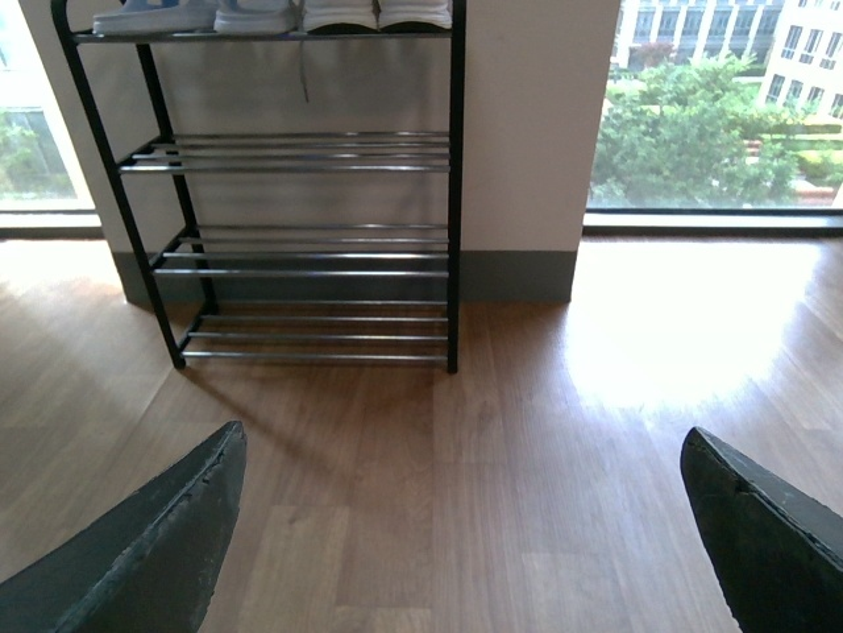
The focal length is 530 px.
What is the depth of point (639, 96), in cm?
121.8
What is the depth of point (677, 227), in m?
1.331
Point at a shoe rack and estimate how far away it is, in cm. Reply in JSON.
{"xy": [402, 329], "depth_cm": 104.2}
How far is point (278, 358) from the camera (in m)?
0.960
